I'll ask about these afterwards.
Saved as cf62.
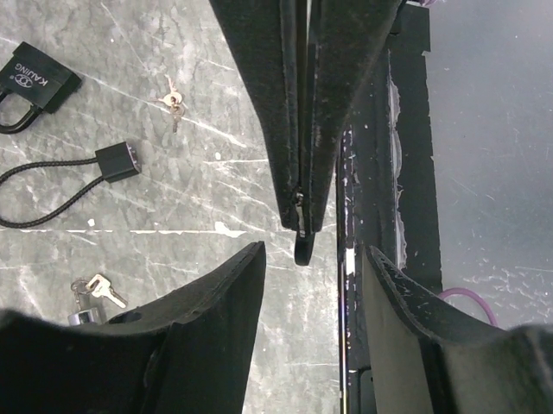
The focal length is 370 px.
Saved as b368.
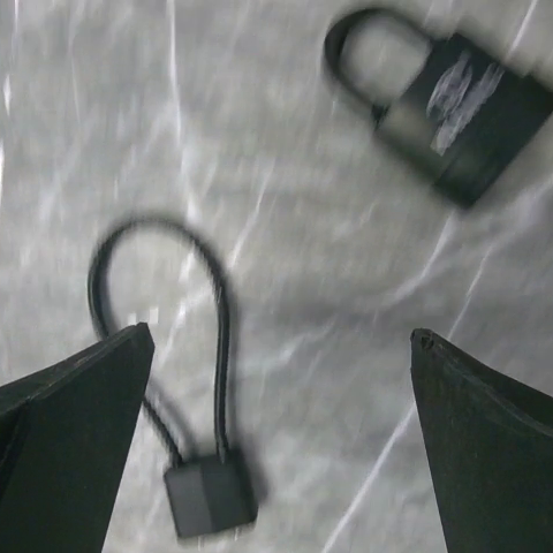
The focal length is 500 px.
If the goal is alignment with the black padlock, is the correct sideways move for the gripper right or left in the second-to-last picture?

left

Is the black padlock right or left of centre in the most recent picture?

right

